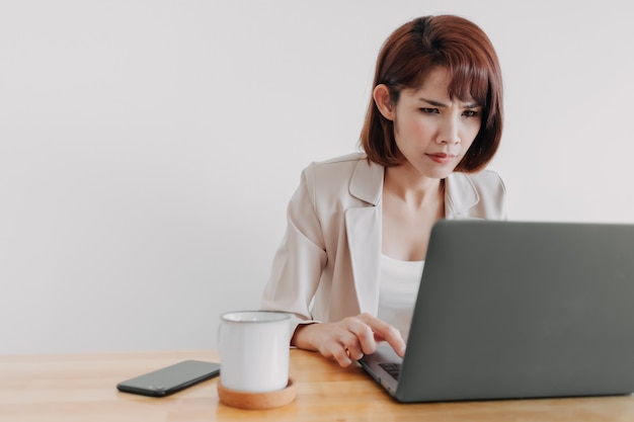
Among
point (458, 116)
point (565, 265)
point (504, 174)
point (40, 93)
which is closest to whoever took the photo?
point (565, 265)

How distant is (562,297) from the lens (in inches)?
31.7

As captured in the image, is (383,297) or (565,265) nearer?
(565,265)

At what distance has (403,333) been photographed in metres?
1.67

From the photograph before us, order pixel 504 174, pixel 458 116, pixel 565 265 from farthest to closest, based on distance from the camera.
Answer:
pixel 504 174 > pixel 458 116 > pixel 565 265

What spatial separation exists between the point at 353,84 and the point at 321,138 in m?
0.22

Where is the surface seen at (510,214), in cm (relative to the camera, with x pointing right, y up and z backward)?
(70, -1, -235)

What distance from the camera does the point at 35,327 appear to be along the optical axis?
2012 mm

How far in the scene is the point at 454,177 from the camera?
1.80 metres

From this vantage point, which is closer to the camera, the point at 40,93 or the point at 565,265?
the point at 565,265

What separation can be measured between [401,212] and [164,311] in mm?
855

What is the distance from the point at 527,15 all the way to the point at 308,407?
190 cm

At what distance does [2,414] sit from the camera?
0.82m

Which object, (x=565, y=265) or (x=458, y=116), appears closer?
(x=565, y=265)

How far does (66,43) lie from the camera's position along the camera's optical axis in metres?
1.95

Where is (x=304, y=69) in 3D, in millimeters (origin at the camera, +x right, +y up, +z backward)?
(-42, 468, -2148)

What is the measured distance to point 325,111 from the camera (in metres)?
2.17

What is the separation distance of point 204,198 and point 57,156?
46 centimetres

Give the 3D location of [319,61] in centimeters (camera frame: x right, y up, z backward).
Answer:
(1, 50, -216)

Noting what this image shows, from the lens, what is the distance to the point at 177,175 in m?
2.06

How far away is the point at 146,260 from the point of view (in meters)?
2.07

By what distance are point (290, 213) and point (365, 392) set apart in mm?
773

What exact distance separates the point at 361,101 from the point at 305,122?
0.21 meters
